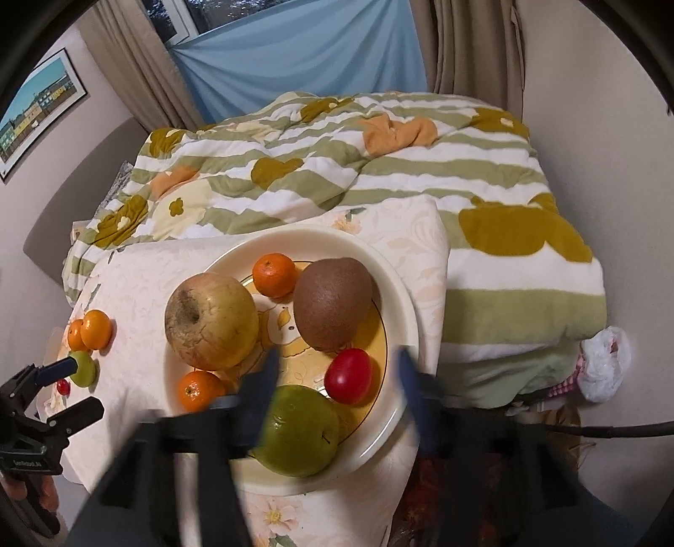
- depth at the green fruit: 10.8 cm
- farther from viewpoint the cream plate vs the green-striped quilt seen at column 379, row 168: the green-striped quilt
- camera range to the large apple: 14.7 cm
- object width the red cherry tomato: 2.6 cm
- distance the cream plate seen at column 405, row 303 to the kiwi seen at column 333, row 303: 4.3 cm
